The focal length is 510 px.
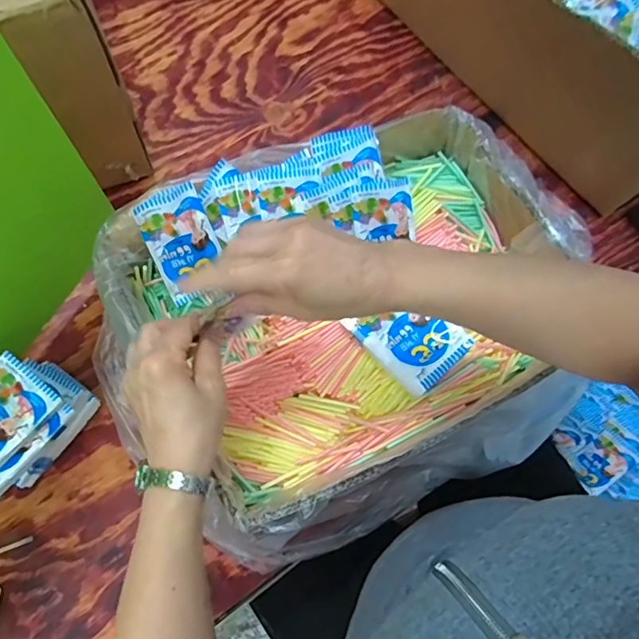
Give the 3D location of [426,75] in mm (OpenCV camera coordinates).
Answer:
(156, -355, 761)

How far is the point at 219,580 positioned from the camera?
1.679ft

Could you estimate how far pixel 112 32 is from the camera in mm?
770

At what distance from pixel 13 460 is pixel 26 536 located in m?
0.112

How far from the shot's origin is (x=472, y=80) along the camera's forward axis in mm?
746

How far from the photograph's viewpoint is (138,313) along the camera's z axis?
455mm

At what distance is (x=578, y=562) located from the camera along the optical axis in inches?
10.20

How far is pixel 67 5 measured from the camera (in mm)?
440

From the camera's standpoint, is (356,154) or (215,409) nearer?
(215,409)

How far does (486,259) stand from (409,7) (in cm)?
59.8

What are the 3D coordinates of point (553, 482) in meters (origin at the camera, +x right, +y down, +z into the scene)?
(0.296, 0.208, 0.649)

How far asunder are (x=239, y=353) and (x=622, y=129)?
1.551ft

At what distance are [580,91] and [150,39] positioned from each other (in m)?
0.597

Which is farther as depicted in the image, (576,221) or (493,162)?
(576,221)

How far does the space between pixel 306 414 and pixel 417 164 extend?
0.305 meters

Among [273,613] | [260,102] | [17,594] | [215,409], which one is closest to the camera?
[215,409]

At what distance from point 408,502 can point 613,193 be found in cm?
45.2

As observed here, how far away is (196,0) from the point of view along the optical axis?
2.623 ft

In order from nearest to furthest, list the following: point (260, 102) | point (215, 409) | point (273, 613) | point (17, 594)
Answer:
1. point (215, 409)
2. point (17, 594)
3. point (273, 613)
4. point (260, 102)

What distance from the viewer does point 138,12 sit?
31.02 inches

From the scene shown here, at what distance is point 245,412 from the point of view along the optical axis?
1.554ft

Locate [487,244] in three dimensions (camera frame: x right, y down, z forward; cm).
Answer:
(18.5, -8.2, 57.2)

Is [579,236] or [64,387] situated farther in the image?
[579,236]
